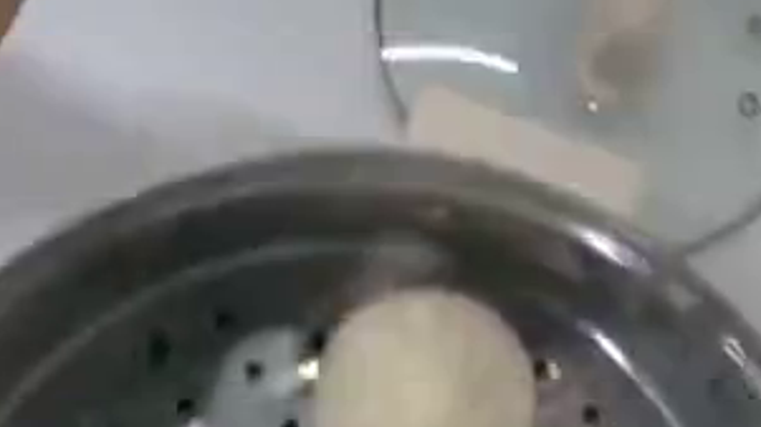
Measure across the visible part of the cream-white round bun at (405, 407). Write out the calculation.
Actual span ≈ 6.8 cm
Endpoints: (317, 400), (532, 419)
Apparent span = √((532 - 317)² + (419 - 400)²) = 216 px
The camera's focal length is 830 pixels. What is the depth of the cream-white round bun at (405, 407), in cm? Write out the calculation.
Depth = focal length · actual span / apparent span = 830 · 6.8 / 216 = 26.1 cm
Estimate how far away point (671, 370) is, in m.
0.265
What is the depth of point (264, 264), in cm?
28.0
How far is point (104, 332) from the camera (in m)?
0.269
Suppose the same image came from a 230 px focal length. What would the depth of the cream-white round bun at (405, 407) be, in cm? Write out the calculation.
Depth = focal length · actual span / apparent span = 230 · 6.8 / 216 = 7.2 cm
